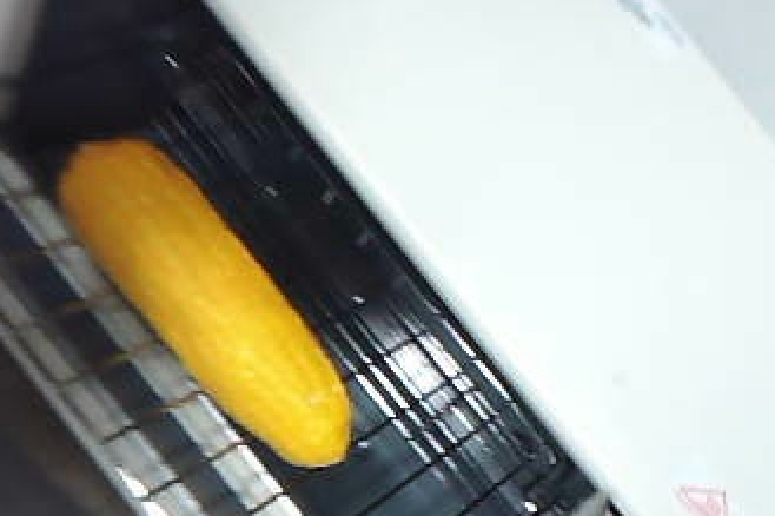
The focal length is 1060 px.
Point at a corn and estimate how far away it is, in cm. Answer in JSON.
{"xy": [137, 210], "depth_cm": 35.1}
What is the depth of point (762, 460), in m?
0.329
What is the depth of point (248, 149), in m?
0.498
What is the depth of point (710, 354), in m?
0.342
